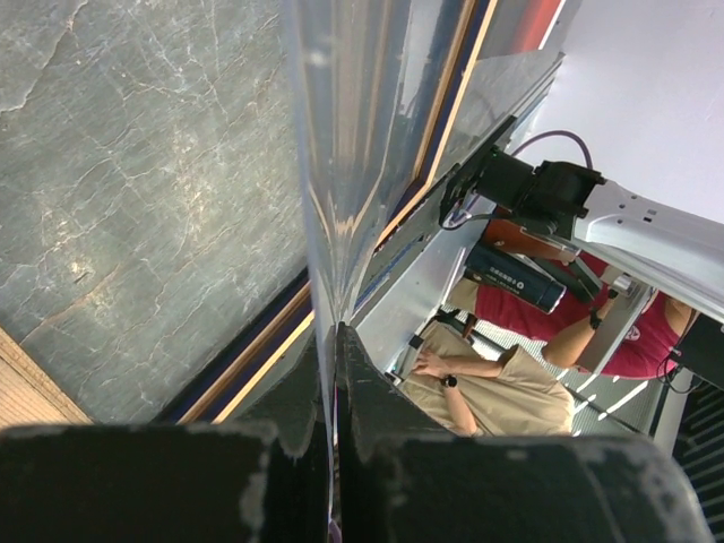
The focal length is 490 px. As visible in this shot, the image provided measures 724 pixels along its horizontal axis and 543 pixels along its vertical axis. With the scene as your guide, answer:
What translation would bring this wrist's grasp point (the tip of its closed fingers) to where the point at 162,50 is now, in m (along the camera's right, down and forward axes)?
(-0.055, -0.089, 0.002)

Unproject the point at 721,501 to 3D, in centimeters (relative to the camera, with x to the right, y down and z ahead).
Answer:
(240.9, 154.8, 335.4)

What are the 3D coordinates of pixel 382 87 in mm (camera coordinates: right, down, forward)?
(8, -74, 199)

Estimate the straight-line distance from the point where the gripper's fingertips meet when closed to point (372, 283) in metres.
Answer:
0.372

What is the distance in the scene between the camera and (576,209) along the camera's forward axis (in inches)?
22.75

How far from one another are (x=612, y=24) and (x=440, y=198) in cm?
43.0

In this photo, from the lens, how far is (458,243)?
2.899ft

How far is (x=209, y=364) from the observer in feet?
0.975

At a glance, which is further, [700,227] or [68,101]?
[700,227]

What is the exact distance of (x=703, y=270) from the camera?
1.720 feet

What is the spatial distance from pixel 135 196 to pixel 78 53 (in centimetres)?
5.5

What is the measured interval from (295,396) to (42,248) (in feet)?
0.373

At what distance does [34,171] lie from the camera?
0.445 feet

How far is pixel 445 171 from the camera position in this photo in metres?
0.540

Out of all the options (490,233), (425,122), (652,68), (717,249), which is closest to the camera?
(425,122)

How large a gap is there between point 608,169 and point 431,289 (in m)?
0.380

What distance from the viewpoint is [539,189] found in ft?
1.979

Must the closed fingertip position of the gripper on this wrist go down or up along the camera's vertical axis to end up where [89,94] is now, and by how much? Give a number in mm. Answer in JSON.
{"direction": "up", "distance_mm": 70}

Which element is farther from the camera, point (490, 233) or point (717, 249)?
point (490, 233)

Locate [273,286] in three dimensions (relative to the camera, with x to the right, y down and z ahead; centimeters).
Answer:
(-5.8, 1.0, 31.8)

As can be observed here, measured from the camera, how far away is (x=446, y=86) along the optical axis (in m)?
0.341

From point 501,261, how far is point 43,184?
1009 millimetres

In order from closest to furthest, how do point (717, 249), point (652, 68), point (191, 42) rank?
point (191, 42) → point (717, 249) → point (652, 68)

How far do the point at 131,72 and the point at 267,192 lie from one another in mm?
108

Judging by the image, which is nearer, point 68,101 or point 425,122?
point 68,101

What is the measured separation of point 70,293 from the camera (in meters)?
0.172

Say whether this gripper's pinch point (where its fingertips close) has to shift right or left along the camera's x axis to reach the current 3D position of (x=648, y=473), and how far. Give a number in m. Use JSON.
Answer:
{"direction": "right", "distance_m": 0.027}
